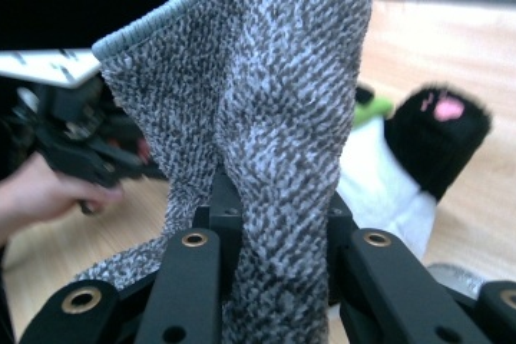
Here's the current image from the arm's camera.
Question: The sock vs the black paw, which is nearer the lens? Use a full sentence.
Answer: Depth-wise, of the sock and the black paw, the nearer is the sock.

Question: how far apart the black paw at column 440, row 132 and the sock at column 261, row 92
Use a full sentence.
Answer: Between the black paw and the sock, the distance is 5.4 in.

Question: Do you know how wide the black paw is? Use a full sentence.
Answer: To grasp the black paw, the gripper must open about 1.9 in.

